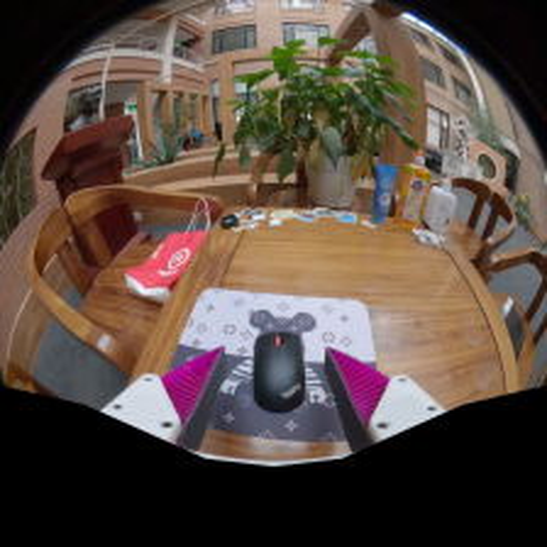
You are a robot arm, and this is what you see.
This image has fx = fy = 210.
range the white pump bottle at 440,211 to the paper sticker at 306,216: 398 millimeters
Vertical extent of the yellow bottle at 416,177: 183 millimeters
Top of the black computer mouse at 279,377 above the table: 33 millimeters
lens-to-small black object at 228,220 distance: 488 millimeters
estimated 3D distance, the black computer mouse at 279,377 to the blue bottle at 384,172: 495 millimeters
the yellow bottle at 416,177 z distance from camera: 403 millimeters
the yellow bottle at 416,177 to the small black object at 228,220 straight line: 485 millimeters
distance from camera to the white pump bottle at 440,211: 441 millimeters
